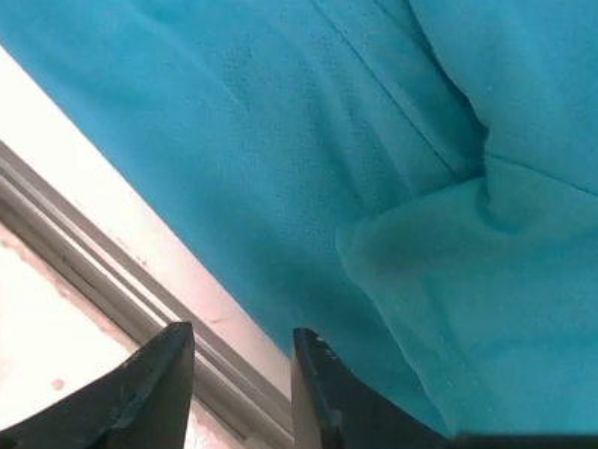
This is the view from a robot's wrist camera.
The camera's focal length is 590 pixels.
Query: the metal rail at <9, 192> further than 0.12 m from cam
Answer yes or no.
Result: Yes
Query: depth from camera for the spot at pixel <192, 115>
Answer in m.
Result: Its depth is about 0.192 m.
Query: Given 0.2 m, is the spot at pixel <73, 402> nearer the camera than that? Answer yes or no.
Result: Yes
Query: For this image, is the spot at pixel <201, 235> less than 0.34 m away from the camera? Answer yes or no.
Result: Yes
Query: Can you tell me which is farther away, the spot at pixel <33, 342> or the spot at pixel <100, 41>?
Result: It's the spot at pixel <33, 342>.
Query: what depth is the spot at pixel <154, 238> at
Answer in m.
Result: 0.216 m.
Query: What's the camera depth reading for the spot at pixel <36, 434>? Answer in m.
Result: The spot at pixel <36, 434> sits about 0.075 m away.
